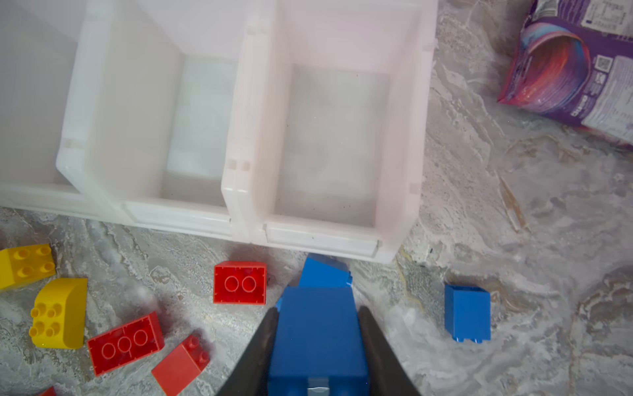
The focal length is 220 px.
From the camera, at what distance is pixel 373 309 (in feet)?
0.70

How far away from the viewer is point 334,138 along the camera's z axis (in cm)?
22.4

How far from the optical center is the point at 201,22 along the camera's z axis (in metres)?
0.19

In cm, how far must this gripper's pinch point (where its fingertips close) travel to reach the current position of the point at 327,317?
1.3

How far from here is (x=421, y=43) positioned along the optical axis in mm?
148

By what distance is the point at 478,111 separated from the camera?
221mm

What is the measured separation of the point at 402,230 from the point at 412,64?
109 millimetres

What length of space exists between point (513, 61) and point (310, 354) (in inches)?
10.97

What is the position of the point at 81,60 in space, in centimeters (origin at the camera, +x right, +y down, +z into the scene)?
(-17.0, -8.9, 16.0)

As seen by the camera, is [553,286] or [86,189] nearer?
[86,189]

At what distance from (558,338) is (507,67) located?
0.805 feet

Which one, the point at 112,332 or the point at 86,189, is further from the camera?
the point at 112,332

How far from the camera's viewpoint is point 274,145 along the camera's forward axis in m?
0.19

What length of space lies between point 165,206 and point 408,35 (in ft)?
0.76

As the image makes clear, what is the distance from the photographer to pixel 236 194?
150mm

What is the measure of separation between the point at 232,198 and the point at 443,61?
0.779 ft

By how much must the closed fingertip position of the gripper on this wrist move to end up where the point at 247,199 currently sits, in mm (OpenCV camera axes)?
(-47, -46, 57)

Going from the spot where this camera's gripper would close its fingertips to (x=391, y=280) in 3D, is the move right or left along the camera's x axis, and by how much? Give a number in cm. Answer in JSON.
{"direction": "right", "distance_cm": 7.2}

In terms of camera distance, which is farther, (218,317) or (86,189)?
(218,317)

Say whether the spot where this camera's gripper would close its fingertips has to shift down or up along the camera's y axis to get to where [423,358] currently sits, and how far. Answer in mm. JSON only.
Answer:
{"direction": "down", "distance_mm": 96}

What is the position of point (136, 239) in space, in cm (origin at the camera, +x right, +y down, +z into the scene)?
(-18.9, 4.5, 23.2)

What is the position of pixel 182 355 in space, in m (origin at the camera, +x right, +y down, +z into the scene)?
(-0.126, 0.141, 0.206)

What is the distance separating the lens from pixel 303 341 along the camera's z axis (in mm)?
75

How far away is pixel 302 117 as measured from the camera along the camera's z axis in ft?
0.74

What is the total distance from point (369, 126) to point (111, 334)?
1.005ft
